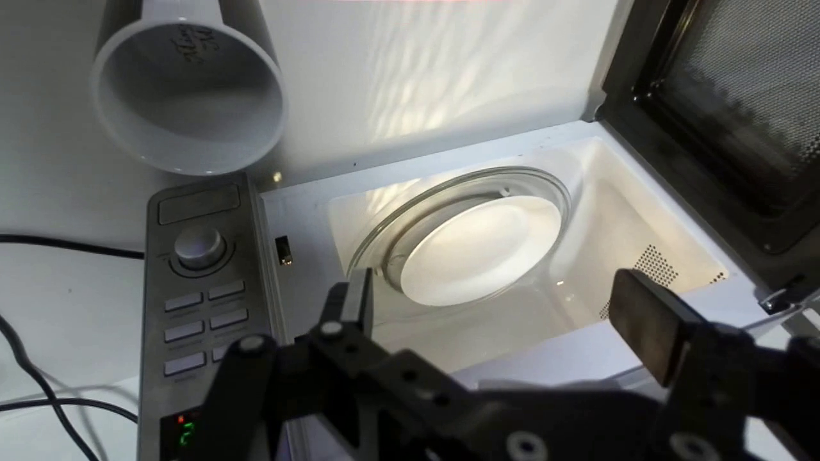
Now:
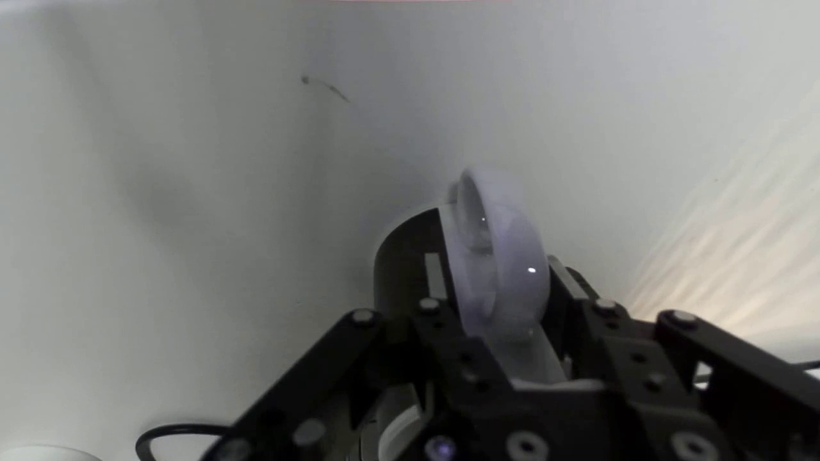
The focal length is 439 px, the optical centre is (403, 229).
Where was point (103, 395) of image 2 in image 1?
out of view
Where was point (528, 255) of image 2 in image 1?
out of view
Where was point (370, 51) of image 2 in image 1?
out of view
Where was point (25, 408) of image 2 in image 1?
out of view
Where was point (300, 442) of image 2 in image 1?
on the gripper
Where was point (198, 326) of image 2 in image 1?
out of view
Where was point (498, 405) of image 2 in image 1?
on the gripper
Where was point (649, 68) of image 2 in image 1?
out of view
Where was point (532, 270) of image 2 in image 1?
out of view
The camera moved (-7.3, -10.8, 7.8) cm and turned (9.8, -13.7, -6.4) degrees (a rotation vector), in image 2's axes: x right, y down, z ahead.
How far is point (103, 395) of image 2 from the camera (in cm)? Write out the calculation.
Match in image 1: out of view, so can't triangulate
Depth by eye ≈ 29.9 cm
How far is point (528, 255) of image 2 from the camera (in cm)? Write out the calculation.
Match in image 1: out of view, so can't triangulate
Depth by eye ≈ 14.0 cm
